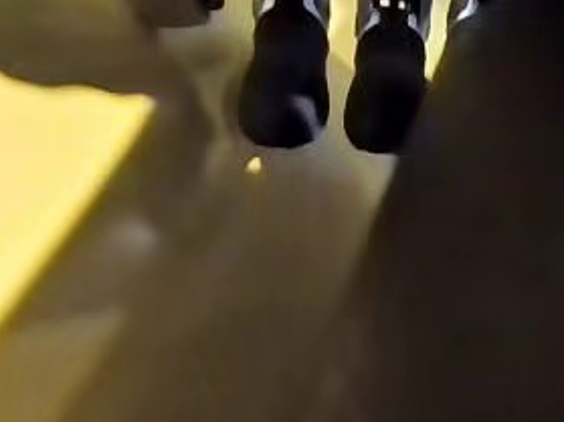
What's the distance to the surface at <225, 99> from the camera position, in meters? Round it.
0.11 meters.
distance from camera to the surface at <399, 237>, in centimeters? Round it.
9 centimeters.
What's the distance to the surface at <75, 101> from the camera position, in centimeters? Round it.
10 centimeters.
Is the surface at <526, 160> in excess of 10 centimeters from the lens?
Nope.
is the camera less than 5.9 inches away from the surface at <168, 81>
Yep.
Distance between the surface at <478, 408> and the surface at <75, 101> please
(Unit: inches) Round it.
3 inches.
